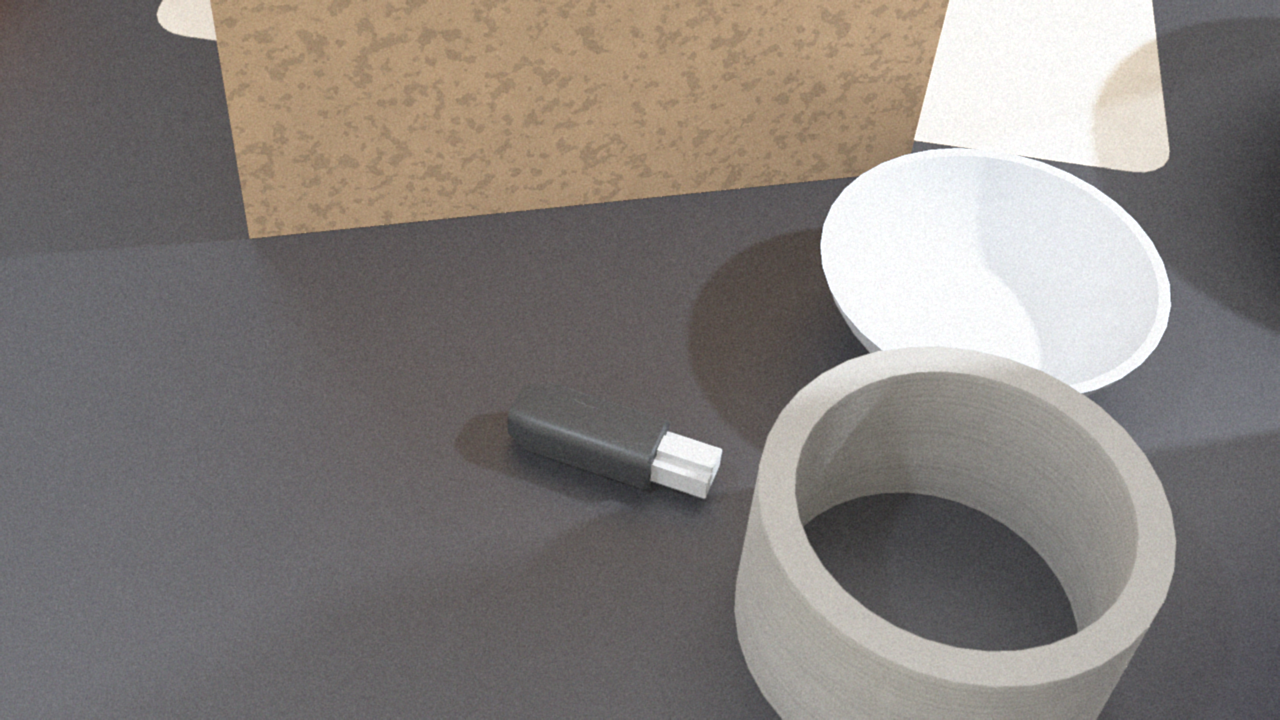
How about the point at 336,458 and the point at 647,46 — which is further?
the point at 647,46

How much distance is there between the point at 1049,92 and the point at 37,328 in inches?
12.71

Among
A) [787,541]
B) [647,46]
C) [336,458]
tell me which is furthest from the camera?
[647,46]

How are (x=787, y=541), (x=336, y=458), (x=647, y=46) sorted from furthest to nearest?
(x=647, y=46) > (x=336, y=458) > (x=787, y=541)

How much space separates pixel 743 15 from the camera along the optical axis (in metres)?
0.435

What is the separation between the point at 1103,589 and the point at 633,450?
0.385 ft

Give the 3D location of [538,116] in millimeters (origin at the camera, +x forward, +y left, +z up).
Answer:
(446, 28, 68)

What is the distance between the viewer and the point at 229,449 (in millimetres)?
408

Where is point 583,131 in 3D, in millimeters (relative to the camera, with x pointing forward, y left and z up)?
(454, 16, 65)

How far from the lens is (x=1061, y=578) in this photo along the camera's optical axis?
39.6cm

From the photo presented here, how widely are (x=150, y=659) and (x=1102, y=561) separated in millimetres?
222

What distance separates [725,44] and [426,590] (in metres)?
0.172

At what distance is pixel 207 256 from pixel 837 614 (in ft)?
0.722

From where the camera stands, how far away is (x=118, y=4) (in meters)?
0.525

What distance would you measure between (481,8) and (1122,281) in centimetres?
19.1

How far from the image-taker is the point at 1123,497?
35.9cm

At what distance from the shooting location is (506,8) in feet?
1.367

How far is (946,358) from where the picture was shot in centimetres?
37.9

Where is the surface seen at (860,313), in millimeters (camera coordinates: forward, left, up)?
(437, -61, 13)

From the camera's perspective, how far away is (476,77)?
16.99 inches

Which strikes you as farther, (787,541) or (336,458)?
(336,458)

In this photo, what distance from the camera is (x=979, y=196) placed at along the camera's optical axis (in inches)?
18.26
